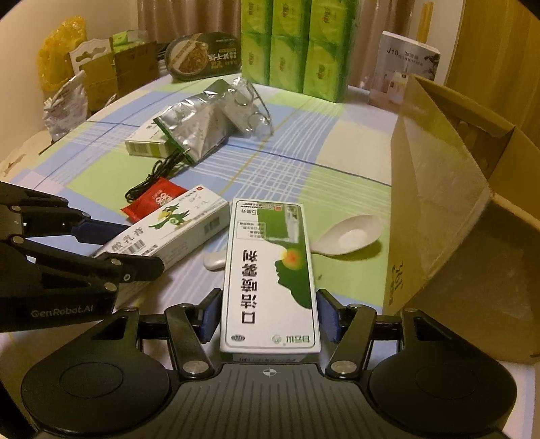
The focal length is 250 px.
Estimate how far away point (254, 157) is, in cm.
30.6
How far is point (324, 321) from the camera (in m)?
0.113
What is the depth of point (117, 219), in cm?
22.3
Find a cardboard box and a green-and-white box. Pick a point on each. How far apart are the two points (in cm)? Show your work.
Cardboard box: pixel (464, 258), depth ≈ 9.2 cm
Green-and-white box: pixel (269, 310), depth ≈ 12.2 cm
Difference across the image ≈ 9.5 cm
Depth difference = 12.2 − 9.2 = 3.0 cm
Distance = √(difference across the image² + depth difference²) = √(9.5² + 3.0²) = 10.0 cm
